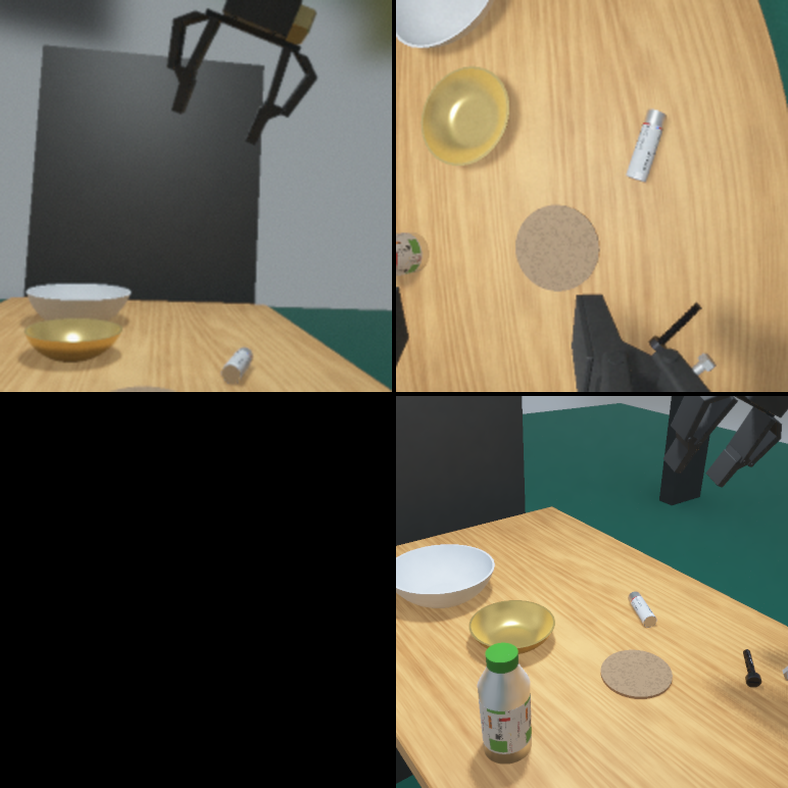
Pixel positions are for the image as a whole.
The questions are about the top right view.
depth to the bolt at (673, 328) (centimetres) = 34.0
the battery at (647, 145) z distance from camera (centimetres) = 34.5
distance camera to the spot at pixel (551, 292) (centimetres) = 37.8
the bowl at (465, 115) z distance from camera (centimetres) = 40.3
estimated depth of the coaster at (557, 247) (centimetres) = 37.5
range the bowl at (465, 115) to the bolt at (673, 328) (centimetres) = 32.9
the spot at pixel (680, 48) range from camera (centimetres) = 36.2
